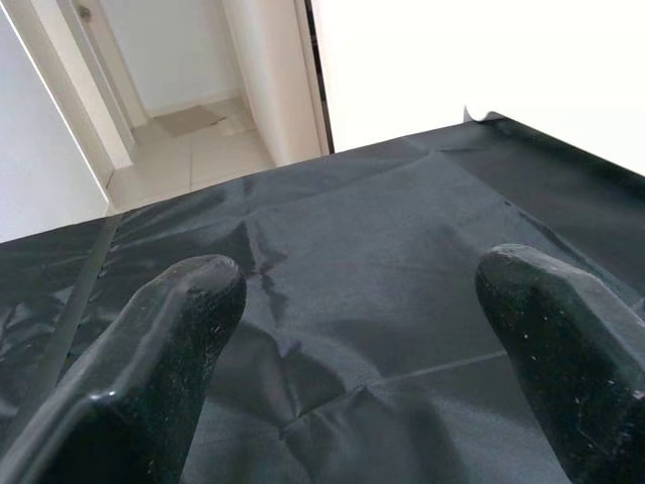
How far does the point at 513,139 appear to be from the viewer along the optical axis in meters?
0.443

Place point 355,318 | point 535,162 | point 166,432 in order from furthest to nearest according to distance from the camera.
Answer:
1. point 535,162
2. point 355,318
3. point 166,432

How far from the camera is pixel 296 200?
39.6 centimetres

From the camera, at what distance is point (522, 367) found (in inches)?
3.28

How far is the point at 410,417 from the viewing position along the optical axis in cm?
18.4

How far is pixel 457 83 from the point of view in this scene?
0.521 m

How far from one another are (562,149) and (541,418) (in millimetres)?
404

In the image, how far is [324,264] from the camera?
0.974 feet

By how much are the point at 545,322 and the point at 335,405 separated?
0.459ft

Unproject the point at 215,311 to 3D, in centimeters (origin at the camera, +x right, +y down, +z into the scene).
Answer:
(-2.1, 1.3, 7.9)

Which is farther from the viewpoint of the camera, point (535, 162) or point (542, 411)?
point (535, 162)

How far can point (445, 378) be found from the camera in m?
0.196

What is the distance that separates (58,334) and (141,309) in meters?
0.279

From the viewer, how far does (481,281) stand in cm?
9.7

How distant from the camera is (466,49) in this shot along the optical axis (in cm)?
48.8

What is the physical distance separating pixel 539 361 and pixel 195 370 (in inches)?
2.50

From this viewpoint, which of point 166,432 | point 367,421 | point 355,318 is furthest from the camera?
point 355,318

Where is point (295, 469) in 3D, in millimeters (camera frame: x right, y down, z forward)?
(-11, 96, 174)

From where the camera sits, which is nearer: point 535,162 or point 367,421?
point 367,421

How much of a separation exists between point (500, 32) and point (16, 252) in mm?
553

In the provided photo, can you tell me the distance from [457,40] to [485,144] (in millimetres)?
147

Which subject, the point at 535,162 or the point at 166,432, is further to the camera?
the point at 535,162

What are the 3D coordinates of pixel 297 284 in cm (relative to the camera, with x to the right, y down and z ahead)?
(-1.7, 2.9, 28.1)
